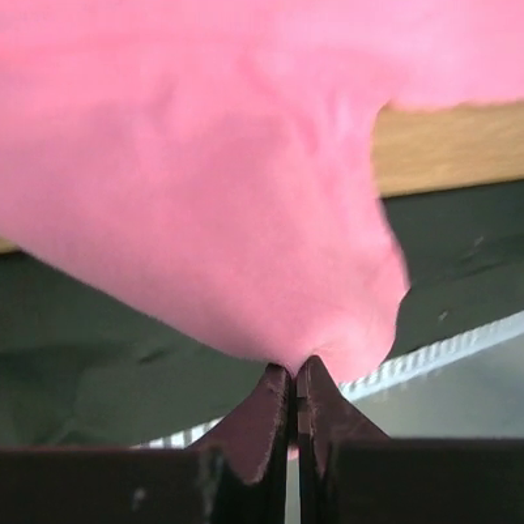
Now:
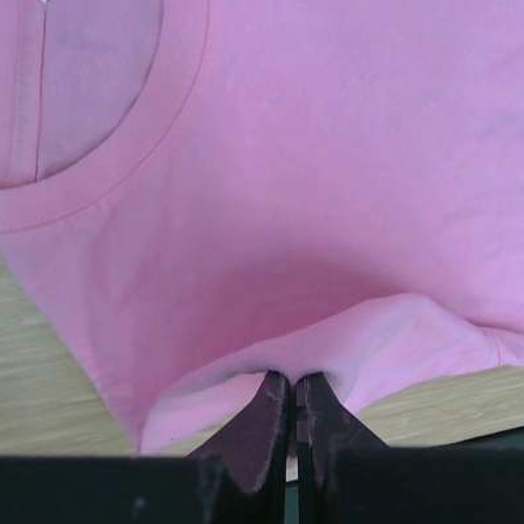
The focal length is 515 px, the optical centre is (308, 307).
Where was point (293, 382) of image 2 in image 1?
on the gripper
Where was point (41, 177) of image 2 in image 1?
out of view
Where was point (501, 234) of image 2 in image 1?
out of view
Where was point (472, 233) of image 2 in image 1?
out of view
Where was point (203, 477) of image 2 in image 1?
on the gripper
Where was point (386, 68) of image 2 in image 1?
out of view
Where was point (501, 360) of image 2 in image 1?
[376, 94]
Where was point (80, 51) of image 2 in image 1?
out of view
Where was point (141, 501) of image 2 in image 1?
on the gripper
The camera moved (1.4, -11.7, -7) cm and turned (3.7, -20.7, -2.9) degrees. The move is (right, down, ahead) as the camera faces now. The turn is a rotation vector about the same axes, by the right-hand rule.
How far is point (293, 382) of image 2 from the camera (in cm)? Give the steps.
In image 1: it moves with the camera, so can't triangulate
Estimated depth ~ 12.7 cm
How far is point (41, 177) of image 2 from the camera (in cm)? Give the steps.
In image 1: out of view, so can't triangulate
Estimated depth ~ 21.9 cm
